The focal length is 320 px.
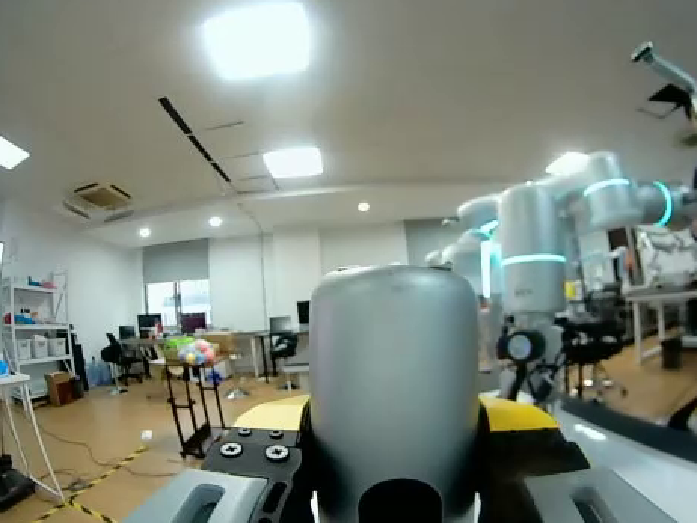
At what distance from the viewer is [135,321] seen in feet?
16.956

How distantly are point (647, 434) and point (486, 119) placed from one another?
3067 millimetres

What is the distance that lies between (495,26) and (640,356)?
3.404m

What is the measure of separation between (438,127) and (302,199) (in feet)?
7.106

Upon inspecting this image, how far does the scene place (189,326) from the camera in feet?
17.198

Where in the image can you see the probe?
(394, 418)

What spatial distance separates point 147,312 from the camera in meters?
5.342

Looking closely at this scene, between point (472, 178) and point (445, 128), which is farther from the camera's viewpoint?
point (472, 178)

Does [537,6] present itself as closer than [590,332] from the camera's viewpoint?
Yes

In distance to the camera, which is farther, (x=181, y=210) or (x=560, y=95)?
(x=181, y=210)

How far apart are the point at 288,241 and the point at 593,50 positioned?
499.1cm

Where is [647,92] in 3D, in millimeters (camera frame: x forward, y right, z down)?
(1667, 2718, -1658)

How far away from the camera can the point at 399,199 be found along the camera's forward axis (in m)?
4.650

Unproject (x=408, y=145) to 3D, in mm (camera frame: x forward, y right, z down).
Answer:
(3244, 613, -1257)

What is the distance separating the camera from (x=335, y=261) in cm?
539.2

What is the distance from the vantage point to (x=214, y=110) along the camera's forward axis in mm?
2247

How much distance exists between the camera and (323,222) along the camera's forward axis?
5428 millimetres

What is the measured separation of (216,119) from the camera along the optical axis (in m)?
2.387
